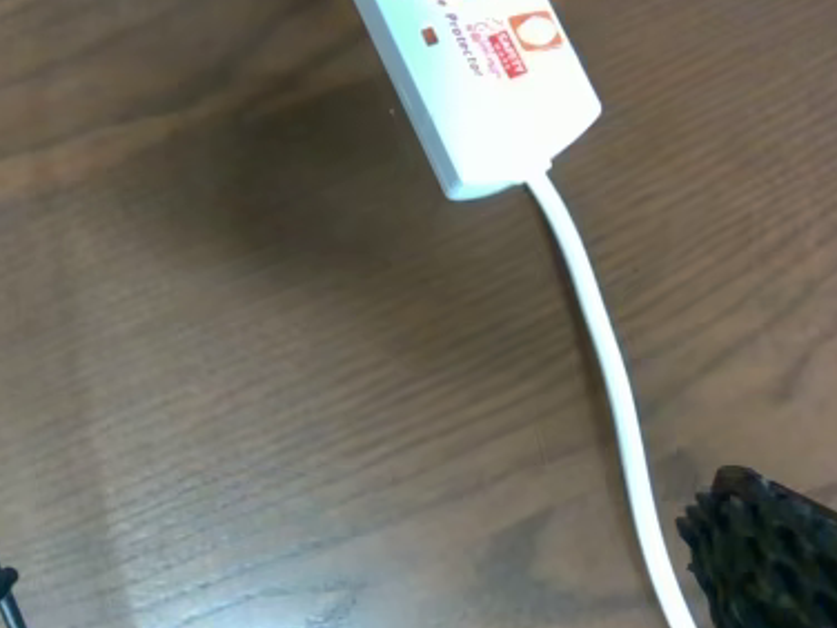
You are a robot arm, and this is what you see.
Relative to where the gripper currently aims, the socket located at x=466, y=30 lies 5 cm to the right and 5 cm up.
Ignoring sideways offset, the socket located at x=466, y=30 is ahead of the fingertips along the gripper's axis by 21 cm.
